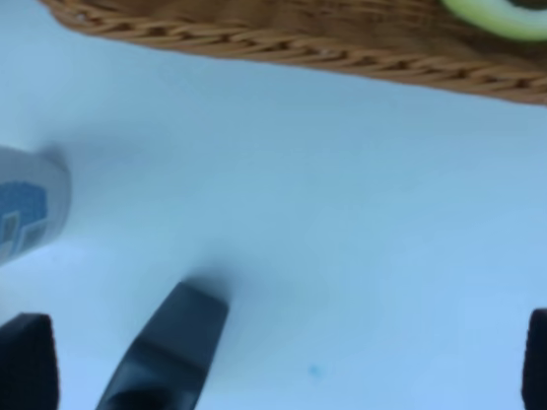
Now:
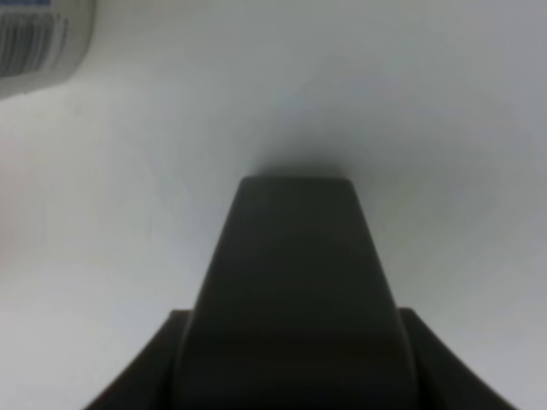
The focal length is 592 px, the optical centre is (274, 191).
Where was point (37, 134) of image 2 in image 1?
[32, 269]
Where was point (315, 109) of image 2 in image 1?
[179, 263]
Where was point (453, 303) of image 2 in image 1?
[250, 370]
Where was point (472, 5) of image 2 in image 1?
[255, 217]
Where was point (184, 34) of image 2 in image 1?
[113, 223]
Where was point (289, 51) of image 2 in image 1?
[166, 233]
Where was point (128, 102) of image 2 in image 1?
[82, 255]
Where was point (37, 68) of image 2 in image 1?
[37, 244]
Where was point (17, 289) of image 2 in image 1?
hidden
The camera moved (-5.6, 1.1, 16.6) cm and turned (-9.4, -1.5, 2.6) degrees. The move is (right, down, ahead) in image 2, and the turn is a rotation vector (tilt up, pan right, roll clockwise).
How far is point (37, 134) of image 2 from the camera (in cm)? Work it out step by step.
In image 1: (32, 269)
Lens distortion: small
With the camera's turn undone = (32, 269) rotated by (9.4, 1.5, -2.6) degrees = (54, 181)
Shift in y = 181 - 134 = 47 px
Pixels from centre = 181 - 191 = -10 px
Depth = (focal length * move down - pixels from centre * move ahead) / shift = (592 * 1.1 - (-10) * 16.6) / 47 = (651.2 - (-166)) / 47 = 817.2 / 47 = 17.4 cm
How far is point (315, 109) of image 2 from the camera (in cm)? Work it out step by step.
In image 1: (179, 263)
Lens distortion: small
With the camera's turn undone = (179, 263) rotated by (9.4, 1.5, -2.6) degrees = (197, 169)
Shift in x = 197 - 315 = -118 px
Pixels from centre = 197 - 274 = -77 px
Depth = (focal length * move right - pixels from centre * move ahead) / shift = (592 * (-5.6) - (-77) * 16.6) / (-118) = (-3315.2 - (-1278.2)) / (-118) = -2037 / (-118) = 17.3 cm
